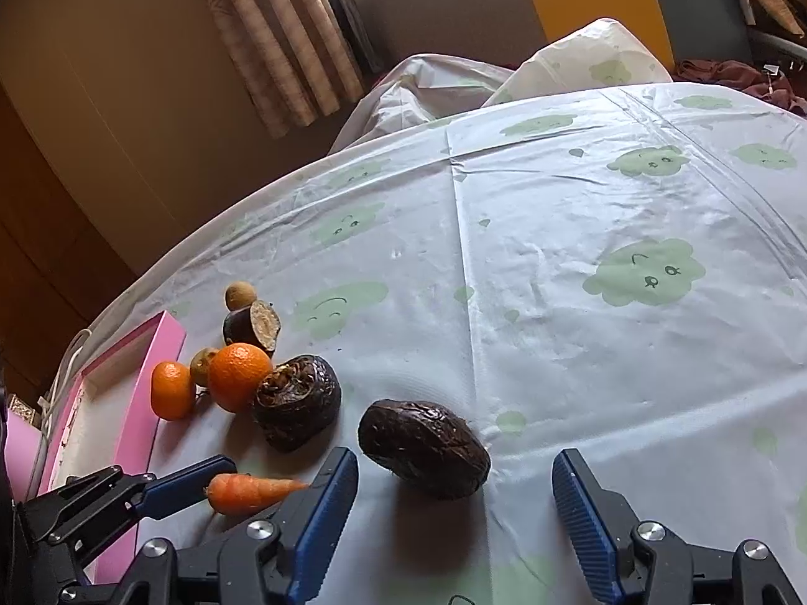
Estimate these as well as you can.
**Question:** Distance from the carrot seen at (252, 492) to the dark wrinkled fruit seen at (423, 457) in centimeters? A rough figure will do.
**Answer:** Approx. 9 cm.

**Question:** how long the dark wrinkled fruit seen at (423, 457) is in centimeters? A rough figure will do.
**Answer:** Approx. 5 cm.

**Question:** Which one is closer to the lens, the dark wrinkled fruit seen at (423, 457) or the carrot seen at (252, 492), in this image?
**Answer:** The dark wrinkled fruit.

